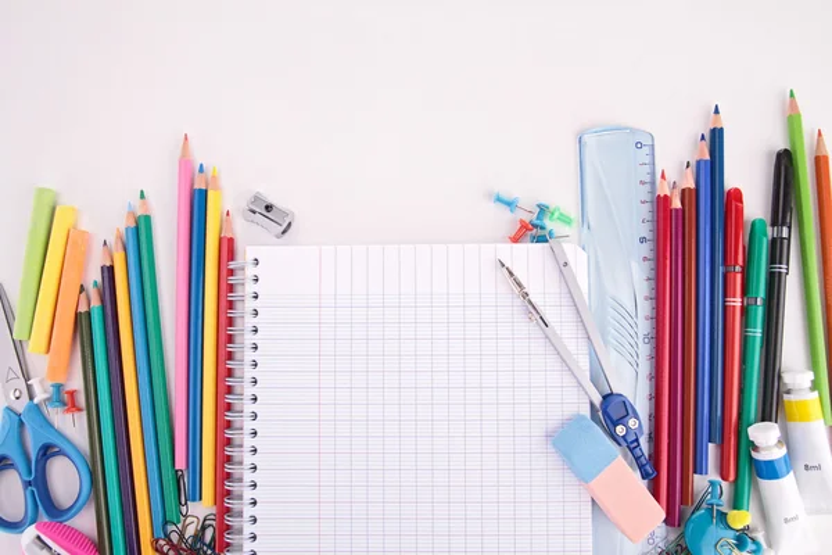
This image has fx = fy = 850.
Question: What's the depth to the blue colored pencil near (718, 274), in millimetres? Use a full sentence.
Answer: The camera sees the blue colored pencil near (718, 274) at a depth of 446 millimeters.

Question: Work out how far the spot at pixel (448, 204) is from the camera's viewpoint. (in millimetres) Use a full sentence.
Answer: The camera sees the spot at pixel (448, 204) at a depth of 461 millimeters.

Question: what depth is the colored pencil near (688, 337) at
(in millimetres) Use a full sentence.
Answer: The scene depth at the colored pencil near (688, 337) is 440 millimeters.

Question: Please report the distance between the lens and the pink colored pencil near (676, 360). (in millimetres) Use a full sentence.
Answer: The pink colored pencil near (676, 360) appears at a camera distance of 442 millimeters.

